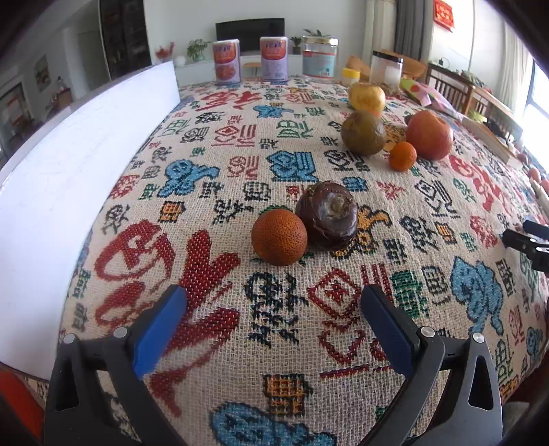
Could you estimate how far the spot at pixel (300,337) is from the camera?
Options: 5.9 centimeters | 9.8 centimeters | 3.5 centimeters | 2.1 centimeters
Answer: 9.8 centimeters
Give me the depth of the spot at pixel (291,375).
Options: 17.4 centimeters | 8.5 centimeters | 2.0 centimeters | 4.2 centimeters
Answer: 8.5 centimeters
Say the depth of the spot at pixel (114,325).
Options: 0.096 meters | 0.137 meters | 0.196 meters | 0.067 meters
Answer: 0.096 meters
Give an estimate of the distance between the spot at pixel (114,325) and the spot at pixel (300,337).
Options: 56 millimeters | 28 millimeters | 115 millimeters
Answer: 115 millimeters
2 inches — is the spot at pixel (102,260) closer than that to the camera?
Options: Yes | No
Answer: No
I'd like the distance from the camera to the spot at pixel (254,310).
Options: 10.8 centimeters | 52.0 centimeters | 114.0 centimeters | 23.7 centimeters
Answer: 10.8 centimeters
